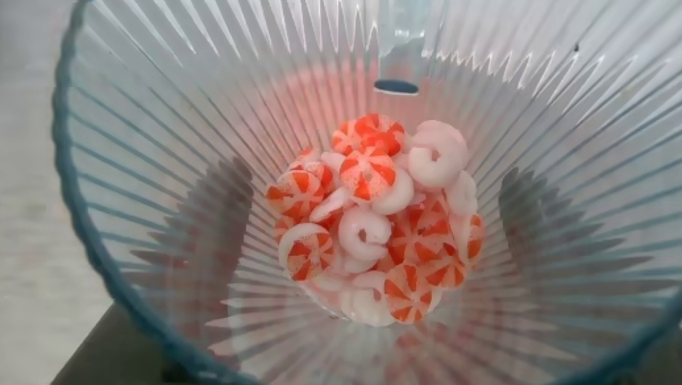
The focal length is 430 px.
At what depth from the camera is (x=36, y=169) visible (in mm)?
288

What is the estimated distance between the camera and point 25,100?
0.999 ft

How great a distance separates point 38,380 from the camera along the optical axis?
246mm

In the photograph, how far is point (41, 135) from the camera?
0.974 ft

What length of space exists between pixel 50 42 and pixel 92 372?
34.3 centimetres

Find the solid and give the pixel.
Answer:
(379, 230)

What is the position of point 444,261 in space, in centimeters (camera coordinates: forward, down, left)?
(12.9, 2.1, -3.1)

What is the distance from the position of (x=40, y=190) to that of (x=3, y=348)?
0.101 m

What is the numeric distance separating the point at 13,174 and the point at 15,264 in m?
0.062

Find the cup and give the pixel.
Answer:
[170,158]

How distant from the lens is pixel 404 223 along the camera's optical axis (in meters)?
0.130

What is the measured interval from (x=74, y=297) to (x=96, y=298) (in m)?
0.014

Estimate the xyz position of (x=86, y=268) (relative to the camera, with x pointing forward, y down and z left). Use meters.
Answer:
(0.270, 0.049, 0.163)

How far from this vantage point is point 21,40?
1.051 feet

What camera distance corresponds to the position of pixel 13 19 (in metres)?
0.326

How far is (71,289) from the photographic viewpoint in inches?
10.43
